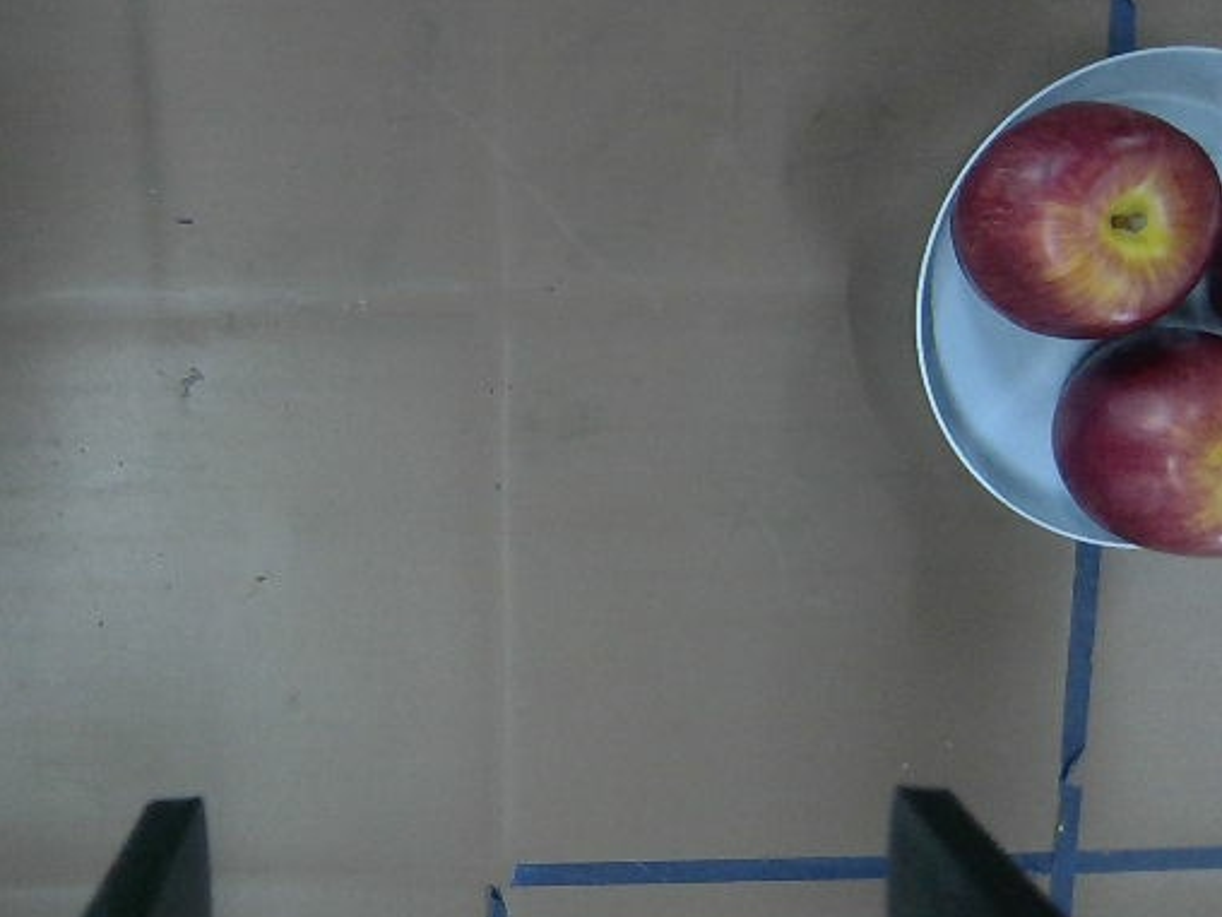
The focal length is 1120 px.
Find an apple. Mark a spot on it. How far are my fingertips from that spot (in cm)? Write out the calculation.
Where the fingertips would meet: pixel (542, 822), depth ≈ 16.0 cm
Apple: pixel (1088, 217), depth ≈ 35.3 cm
Ahead = object depth - fingertip depth = 35.3 - 16.0 = 19.3 cm
Right of the fingertips ≈ 18.8 cm
Down from the fingertips ≈ -12.2 cm
Distance = √(ahead² + right² + down²) = √(19.3² + 18.8² + (-12.2)²) = 29.6 cm
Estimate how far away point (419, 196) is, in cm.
42.0
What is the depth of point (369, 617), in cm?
44.6
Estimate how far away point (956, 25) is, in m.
0.412
